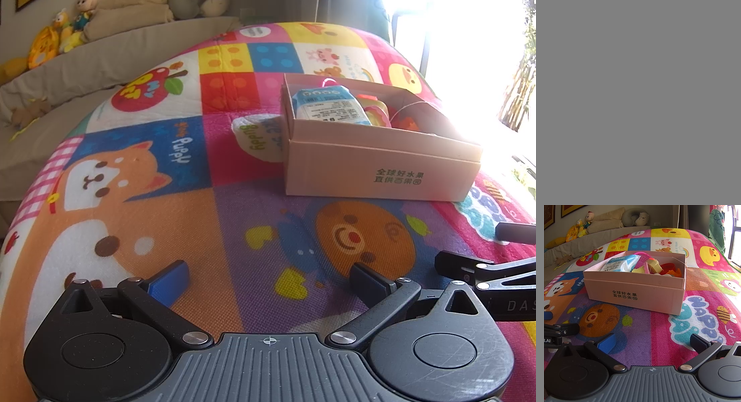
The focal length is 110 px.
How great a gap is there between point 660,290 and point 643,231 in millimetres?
518

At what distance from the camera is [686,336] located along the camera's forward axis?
0.15 metres

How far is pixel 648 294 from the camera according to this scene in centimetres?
18.2

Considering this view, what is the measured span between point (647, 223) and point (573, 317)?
4.452 feet

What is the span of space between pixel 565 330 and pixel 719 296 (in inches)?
12.84

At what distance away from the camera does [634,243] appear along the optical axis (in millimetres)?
478

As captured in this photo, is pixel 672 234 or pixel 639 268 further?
pixel 672 234

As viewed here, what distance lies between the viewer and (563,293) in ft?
0.95

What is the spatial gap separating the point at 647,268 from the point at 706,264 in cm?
34.4

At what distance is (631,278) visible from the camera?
0.581 ft

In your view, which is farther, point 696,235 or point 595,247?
point 595,247

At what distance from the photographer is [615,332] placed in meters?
0.17

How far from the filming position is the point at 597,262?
1.469 ft

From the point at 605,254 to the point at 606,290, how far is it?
1.112 feet

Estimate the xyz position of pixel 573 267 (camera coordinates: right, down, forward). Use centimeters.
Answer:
(-33.5, -17.2, 44.8)

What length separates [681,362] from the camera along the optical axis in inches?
4.74

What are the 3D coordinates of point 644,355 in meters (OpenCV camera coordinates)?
(0.001, 0.067, 0.134)

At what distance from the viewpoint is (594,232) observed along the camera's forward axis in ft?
3.58

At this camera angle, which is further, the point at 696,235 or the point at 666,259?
the point at 696,235

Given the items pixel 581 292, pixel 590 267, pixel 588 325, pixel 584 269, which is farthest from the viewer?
pixel 584 269

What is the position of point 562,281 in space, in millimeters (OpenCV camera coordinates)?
(-333, -94, 377)

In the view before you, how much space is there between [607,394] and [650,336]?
12.7 cm

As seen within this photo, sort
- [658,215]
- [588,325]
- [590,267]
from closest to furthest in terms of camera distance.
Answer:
[588,325], [590,267], [658,215]
